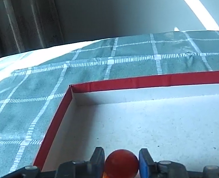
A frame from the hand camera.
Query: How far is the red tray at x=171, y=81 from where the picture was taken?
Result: 274 millimetres
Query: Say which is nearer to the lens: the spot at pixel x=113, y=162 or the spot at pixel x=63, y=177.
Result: The spot at pixel x=63, y=177
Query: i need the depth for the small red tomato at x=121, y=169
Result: 131 millimetres
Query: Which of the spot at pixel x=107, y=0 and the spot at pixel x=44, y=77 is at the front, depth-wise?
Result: The spot at pixel x=44, y=77
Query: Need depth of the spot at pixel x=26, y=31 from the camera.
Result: 1056 millimetres
